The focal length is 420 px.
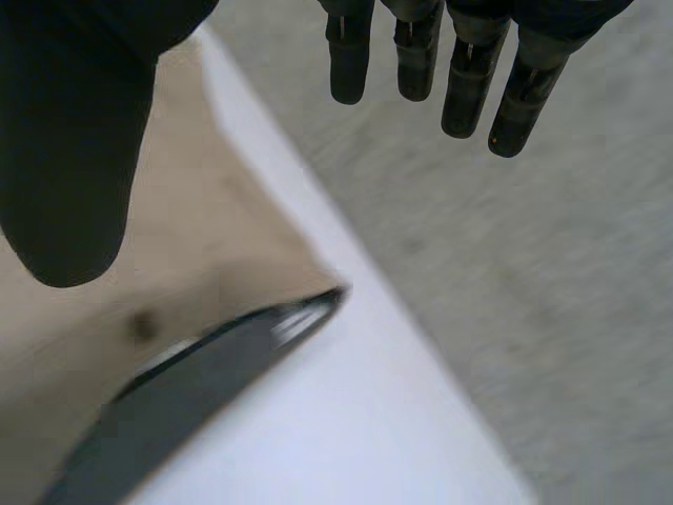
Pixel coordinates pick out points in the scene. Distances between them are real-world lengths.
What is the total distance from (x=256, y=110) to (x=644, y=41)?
54.4cm

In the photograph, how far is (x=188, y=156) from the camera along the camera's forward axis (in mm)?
436

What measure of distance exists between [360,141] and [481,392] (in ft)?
1.388

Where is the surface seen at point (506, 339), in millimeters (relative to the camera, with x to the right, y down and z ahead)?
(246, 128, 586)

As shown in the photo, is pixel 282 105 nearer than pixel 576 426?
No

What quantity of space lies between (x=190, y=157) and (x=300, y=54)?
35.5 cm

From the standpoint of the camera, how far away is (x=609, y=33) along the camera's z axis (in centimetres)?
51.0

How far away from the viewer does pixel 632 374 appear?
1.719 ft

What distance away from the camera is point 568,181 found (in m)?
0.540

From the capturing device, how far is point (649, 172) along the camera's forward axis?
50.3 centimetres

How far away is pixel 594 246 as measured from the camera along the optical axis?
532 millimetres

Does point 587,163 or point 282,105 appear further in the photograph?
point 282,105

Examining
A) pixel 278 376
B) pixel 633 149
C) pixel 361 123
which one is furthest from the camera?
pixel 361 123

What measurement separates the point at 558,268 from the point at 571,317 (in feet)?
0.218

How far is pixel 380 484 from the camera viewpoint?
1.126 feet

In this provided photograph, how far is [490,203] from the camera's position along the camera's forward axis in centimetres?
58.3

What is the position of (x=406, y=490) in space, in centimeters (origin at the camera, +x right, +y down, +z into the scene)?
(6.6, 21.5, 36.6)
